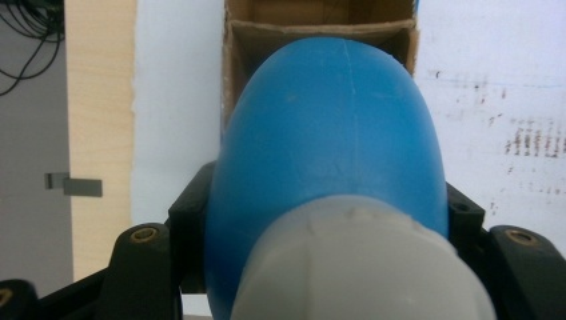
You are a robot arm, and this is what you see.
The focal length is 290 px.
the bottle located at (334, 166) depth = 0.074 metres
the surface at (162, 176) ↔ the bottle located at (334, 166) distance = 0.282 metres
the surface at (51, 84) distance from viewpoint = 0.846 metres
camera range to the surface at (100, 206) = 0.326 metres
sensor-to-surface at (542, 234) distance = 0.337 metres
